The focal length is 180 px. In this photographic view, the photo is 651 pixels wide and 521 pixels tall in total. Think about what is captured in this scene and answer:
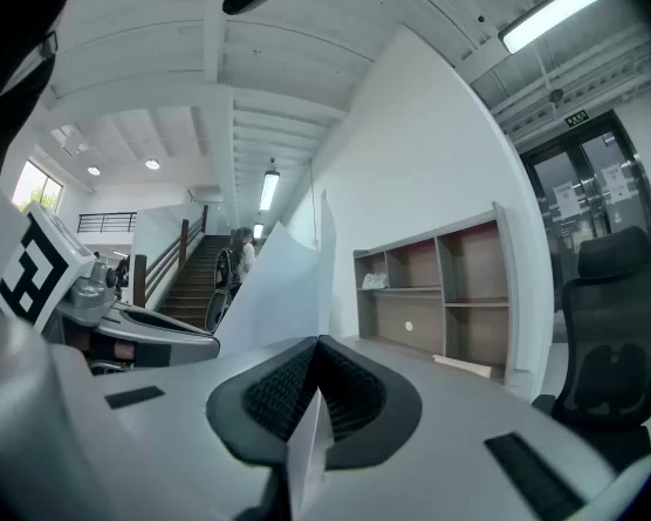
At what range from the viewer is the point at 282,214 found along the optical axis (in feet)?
13.799

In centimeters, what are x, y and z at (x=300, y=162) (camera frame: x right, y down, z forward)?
(-38.4, -152.3, 247.8)

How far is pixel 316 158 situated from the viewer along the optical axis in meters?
2.212

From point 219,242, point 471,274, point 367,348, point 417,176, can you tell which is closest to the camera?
point 471,274

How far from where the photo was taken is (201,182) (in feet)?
11.778

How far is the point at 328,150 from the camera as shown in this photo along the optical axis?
1.868 meters

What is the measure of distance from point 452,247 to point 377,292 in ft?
1.945

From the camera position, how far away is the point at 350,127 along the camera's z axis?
4.642ft

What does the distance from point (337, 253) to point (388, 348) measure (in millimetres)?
1022

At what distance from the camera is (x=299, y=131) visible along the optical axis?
1888mm

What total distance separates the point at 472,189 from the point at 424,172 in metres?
0.288

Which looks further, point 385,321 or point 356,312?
point 356,312

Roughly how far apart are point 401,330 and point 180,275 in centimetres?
457.9

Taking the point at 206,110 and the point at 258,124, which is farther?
the point at 258,124

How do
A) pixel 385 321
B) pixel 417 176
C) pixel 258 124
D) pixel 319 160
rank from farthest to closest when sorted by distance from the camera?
1. pixel 319 160
2. pixel 258 124
3. pixel 385 321
4. pixel 417 176

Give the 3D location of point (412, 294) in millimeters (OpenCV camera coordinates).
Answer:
(475, 188, 908)

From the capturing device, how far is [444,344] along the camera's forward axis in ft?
1.982

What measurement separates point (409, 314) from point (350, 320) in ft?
2.218

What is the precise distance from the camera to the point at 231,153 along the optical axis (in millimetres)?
1937

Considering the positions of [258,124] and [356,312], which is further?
[258,124]

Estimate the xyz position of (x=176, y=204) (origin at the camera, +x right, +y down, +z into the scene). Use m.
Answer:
(-3.743, -1.370, 3.464)

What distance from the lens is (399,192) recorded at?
97.8 cm

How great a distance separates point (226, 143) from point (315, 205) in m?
1.409
